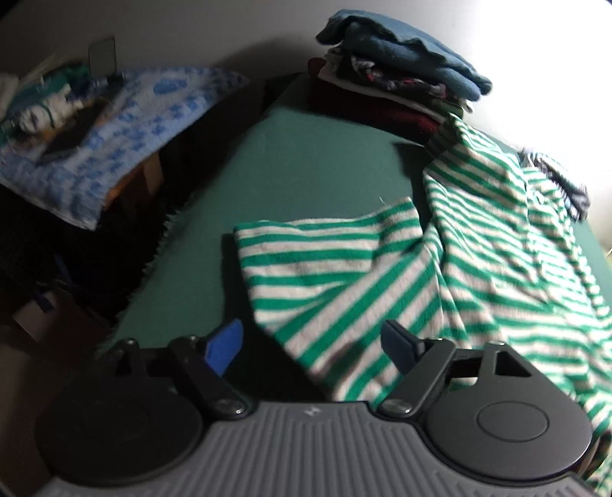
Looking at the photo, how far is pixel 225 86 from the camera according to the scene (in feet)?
1.516

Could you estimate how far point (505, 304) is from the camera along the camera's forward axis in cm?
21.5

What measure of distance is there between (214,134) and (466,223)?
66.7 centimetres

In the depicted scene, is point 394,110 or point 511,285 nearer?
point 511,285

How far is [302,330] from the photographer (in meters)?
0.165

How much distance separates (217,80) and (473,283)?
55.0 cm

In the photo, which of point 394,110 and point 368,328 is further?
point 394,110

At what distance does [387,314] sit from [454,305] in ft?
0.179

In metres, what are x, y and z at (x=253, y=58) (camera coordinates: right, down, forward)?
(-0.142, -0.454, 0.534)

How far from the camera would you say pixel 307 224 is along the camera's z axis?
24.7cm

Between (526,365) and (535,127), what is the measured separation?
2.538 feet

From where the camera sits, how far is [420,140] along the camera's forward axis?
0.413 meters

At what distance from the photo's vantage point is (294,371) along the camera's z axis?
0.174 metres

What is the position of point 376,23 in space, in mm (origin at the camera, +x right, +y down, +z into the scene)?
(84, -315, 286)

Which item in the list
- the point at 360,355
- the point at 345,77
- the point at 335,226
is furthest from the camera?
the point at 345,77

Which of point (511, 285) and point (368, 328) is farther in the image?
point (511, 285)

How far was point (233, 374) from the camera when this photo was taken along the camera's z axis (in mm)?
165

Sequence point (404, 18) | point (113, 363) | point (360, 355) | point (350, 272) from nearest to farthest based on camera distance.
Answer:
point (113, 363)
point (360, 355)
point (350, 272)
point (404, 18)

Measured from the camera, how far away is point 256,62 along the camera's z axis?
0.541 meters

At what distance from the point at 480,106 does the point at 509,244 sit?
439mm

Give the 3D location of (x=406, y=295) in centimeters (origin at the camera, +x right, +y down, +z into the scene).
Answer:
(6.2, 2.8, 18.4)

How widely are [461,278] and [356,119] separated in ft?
1.000

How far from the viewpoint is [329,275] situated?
8.25 inches
